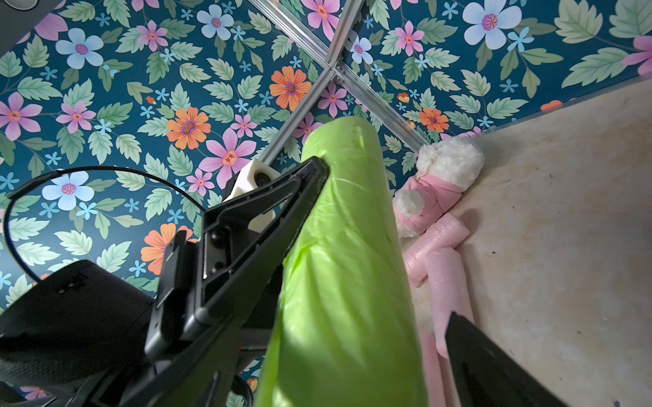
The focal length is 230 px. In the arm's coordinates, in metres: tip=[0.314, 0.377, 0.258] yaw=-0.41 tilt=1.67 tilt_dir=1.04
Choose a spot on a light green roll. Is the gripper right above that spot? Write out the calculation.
Light green roll: pixel (342, 289)
Spot straight below the gripper: (338, 328)
Gap right in the picture: about 0.021 m
Gap up in the picture: about -0.010 m (as if seen from straight overhead; perspective puts the point's pixel above the landing spot)
Picture right, in the arm's axes = (cos(yaw), sin(yaw)) = (cos(-0.41), sin(-0.41)) = (0.917, -0.399)
Picture up, in the arm's axes = (-sin(yaw), cos(yaw)) = (0.399, 0.917)
Move = gap right * picture right + gap up * picture up = 0.021 * (0.917, -0.399) + (-0.010) * (0.399, 0.917) = (0.015, -0.018) m
Goal = tip + move = (0.314, 0.377) + (0.015, -0.018) = (0.329, 0.359) m
Length of the move = sqrt(0.015^2 + (-0.018)^2) = 0.023 m
Lined up (within 0.02 m)? 0.023 >= 0.02, so no
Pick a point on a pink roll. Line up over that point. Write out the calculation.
Pink roll: pixel (447, 278)
Spot straight below the gripper: (338, 328)
Gap right in the picture: about 0.001 m
Gap up in the picture: about 0.203 m
Picture right, in the arm's axes = (cos(yaw), sin(yaw)) = (cos(-0.41), sin(-0.41)) = (0.917, -0.399)
Picture up, in the arm's axes = (-sin(yaw), cos(yaw)) = (0.399, 0.917)
Move = gap right * picture right + gap up * picture up = 0.001 * (0.917, -0.399) + 0.203 * (0.399, 0.917) = (0.082, 0.186) m
Goal = tip + move = (0.314, 0.377) + (0.082, 0.186) = (0.396, 0.563) m
Length of the move = sqrt(0.082^2 + 0.186^2) = 0.203 m
Already lined up (within 0.02 m)? 0.203 >= 0.02, so no
